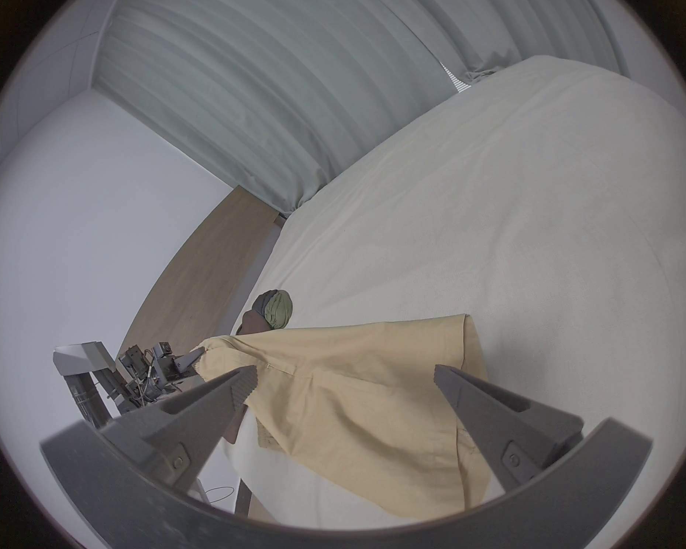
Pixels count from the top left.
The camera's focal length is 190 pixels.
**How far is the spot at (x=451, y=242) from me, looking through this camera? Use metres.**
around 0.283 metres

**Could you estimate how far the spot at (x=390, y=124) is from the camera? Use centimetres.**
around 87.0 centimetres

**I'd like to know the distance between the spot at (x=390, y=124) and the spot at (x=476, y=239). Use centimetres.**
around 98.8 centimetres

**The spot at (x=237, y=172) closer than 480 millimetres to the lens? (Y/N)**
N

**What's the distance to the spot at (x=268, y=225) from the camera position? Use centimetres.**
around 134.1 centimetres

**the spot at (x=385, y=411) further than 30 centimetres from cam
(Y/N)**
N

